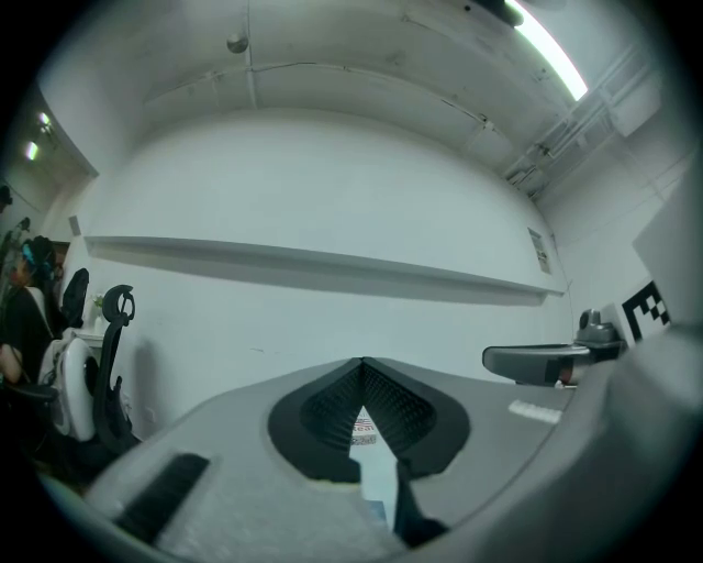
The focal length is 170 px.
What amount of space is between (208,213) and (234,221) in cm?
20.0

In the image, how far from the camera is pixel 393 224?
3.033 feet

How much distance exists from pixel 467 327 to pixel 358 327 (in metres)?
0.803

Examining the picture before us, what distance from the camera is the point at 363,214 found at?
2.950 feet

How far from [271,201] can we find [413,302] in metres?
1.022

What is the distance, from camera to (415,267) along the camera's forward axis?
3.024ft

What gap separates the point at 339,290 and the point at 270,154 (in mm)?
1050

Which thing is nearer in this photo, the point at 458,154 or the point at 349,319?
the point at 349,319

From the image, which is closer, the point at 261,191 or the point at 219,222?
the point at 219,222

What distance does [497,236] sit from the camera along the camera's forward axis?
115.7 centimetres

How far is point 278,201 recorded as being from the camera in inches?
32.21

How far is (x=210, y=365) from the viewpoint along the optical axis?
65.1cm

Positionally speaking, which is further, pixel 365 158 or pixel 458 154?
pixel 458 154

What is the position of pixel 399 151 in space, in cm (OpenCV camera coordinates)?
(37.5, -109.2, 117.9)

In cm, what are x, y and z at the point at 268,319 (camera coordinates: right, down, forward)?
(-45.1, 20.9, 79.5)

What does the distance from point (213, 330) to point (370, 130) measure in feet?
6.349

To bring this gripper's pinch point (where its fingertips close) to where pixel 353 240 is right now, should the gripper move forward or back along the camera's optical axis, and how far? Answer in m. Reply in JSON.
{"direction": "forward", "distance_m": 0.732}

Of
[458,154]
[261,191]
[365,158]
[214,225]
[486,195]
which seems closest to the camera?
[214,225]

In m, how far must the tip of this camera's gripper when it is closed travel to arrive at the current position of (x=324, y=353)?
0.788

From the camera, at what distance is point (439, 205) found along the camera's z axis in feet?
3.519

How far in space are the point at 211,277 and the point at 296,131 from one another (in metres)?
1.258

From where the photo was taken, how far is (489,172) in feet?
5.082

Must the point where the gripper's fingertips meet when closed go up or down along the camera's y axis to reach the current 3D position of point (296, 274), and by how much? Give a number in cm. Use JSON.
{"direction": "up", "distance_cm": 8.2}

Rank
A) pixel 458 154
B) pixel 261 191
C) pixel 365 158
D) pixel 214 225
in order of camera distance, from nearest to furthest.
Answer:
pixel 214 225, pixel 261 191, pixel 365 158, pixel 458 154

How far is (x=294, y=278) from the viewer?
88.7 centimetres

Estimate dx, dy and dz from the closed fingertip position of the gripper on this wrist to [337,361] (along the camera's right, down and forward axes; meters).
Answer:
(-0.098, 0.372, 0.697)

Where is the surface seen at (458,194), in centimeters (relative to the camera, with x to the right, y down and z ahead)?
(87.7, -72.5, 118.1)
